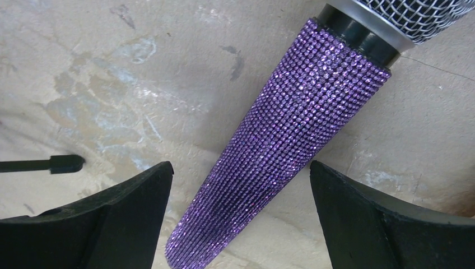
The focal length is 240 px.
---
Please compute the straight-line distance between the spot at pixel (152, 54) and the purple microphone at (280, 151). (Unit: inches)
3.9
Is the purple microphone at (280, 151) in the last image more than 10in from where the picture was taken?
No.
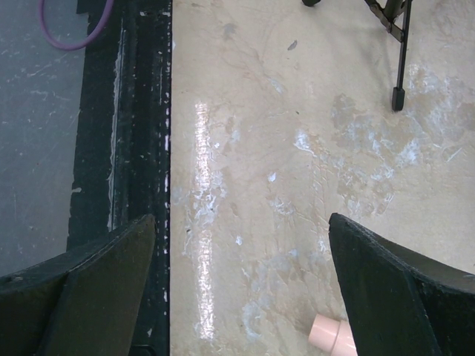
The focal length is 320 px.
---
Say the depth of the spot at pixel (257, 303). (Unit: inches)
11.7
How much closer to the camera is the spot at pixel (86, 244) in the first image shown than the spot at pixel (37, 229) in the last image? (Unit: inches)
11.5
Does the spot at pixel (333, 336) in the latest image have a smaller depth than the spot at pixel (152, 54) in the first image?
No.
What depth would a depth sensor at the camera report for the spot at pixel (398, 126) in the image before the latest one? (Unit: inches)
5.2
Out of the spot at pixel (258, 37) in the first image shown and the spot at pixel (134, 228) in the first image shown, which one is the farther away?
spot at pixel (258, 37) in the first image shown
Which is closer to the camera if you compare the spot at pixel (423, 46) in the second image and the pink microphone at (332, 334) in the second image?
pink microphone at (332, 334) in the second image
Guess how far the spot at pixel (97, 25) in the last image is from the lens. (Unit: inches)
16.0
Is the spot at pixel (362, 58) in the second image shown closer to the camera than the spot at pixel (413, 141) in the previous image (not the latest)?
No.
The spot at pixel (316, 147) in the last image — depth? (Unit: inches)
12.7
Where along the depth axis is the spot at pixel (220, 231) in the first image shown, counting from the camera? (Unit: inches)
5.7
